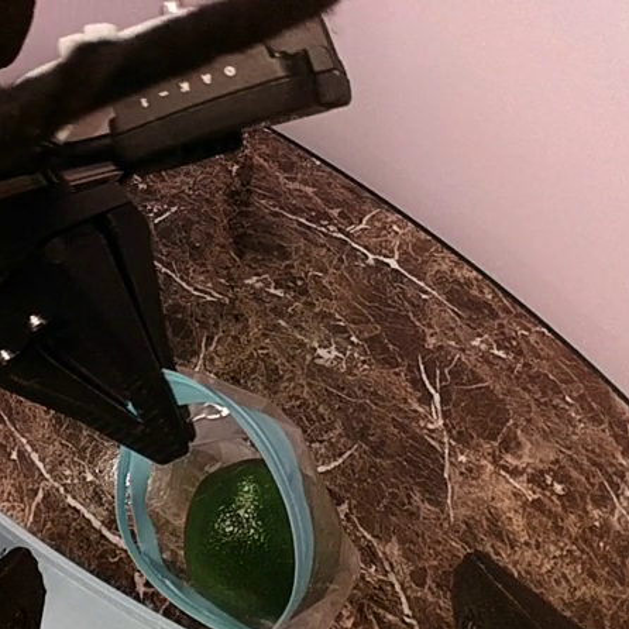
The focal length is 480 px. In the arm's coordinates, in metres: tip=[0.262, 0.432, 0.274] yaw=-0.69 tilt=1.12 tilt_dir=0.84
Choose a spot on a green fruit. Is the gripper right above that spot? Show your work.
Green fruit: pixel (239, 543)
Where the gripper would land: (232, 618)
Offset right in the image ≈ 0.001 m
Offset up in the image ≈ 0.023 m
Image right, in the arm's axes = (cos(yaw), sin(yaw)) = (cos(-0.69), sin(-0.69)) = (0.771, -0.637)
Image up, in the arm's axes = (-sin(yaw), cos(yaw)) = (0.637, 0.771)
Move = offset right · image right + offset up · image up = 0.001 · (0.771, -0.637) + 0.023 · (0.637, 0.771) = (0.015, 0.017) m
Target = tip + move = (0.262, 0.432) + (0.015, 0.017) = (0.277, 0.449) m
Distance to move = √(0.015² + 0.017²) = 0.023 m
Lined up (within 0.02 m)? 0.023 ≥ 0.02, so no
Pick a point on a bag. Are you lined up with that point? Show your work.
Bag: pixel (157, 543)
Where the gripper would land: (232, 618)
Offset right in the image ≈ -0.029 m
Offset up in the image ≈ 0.028 m
Image right, in the arm's axes = (cos(yaw), sin(yaw)) = (cos(-0.69), sin(-0.69)) = (0.771, -0.637)
Image up, in the arm's axes = (-sin(yaw), cos(yaw)) = (0.637, 0.771)
Move = offset right · image right + offset up · image up = -0.029 · (0.771, -0.637) + 0.028 · (0.637, 0.771) = (-0.005, 0.040) m
Target = tip + move = (0.262, 0.432) + (-0.005, 0.040) = (0.257, 0.472) m
Distance to move = √((-0.005)² + 0.040²) = 0.040 m
Lined up (within 0.02 m)? 0.040 ≥ 0.02, so no
